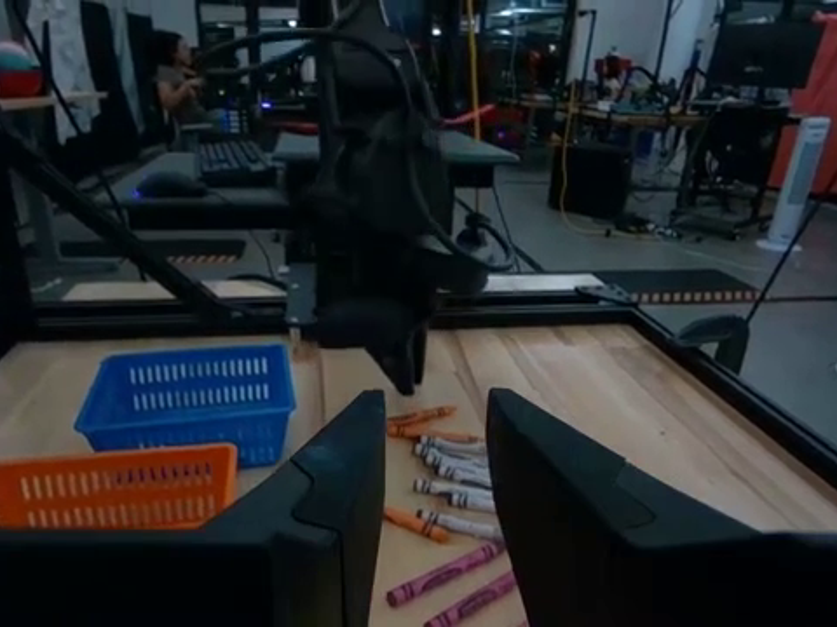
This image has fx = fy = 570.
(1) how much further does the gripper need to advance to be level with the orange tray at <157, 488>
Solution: 21.1 cm
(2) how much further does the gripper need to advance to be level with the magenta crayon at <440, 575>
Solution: 17.4 cm
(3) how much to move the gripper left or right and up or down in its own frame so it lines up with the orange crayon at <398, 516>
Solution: right by 0.2 cm / down by 21.2 cm
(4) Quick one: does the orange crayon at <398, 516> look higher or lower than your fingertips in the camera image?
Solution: lower
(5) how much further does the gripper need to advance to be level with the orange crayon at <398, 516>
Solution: 22.2 cm
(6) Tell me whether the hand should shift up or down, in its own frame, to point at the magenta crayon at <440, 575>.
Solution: down
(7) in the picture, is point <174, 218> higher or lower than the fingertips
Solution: higher
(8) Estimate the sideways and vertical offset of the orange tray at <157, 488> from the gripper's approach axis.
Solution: left by 15.7 cm / down by 18.1 cm
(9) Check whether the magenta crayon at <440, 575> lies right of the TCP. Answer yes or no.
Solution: yes
